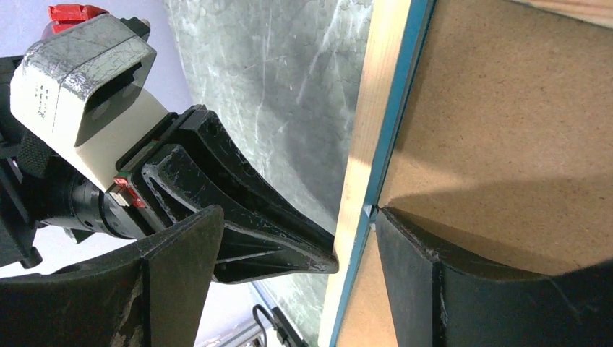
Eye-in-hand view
Depth estimate for point (x=287, y=54), please.
Options: 19.2 centimetres | 9.3 centimetres
19.2 centimetres
Where along the depth axis is point (x=174, y=191), counting from the camera?
Options: 26.5 centimetres | 15.3 centimetres
15.3 centimetres
Which is closer: point (x=465, y=327), point (x=173, y=180)?
Options: point (x=465, y=327) | point (x=173, y=180)
point (x=465, y=327)
farther from camera: point (x=195, y=226) or point (x=582, y=147)?
Options: point (x=195, y=226) | point (x=582, y=147)
point (x=195, y=226)
the depth at point (x=81, y=18)?
Options: 12.0 centimetres | 23.3 centimetres
12.0 centimetres
What's the as-the-crow-flies distance from point (x=173, y=180) to point (x=582, y=147)?
Options: 34.0 centimetres | 15.6 centimetres | 7.1 centimetres | 74.4 centimetres
15.6 centimetres
I'm wondering how far point (x=465, y=327) is from point (x=195, y=226).
Options: 9.0 centimetres | 2.0 centimetres | 4.2 centimetres
9.0 centimetres
So how far is point (x=81, y=18) from point (x=287, y=54)?
Options: 2.6 centimetres | 10.4 centimetres | 5.2 centimetres | 1.3 centimetres
10.4 centimetres
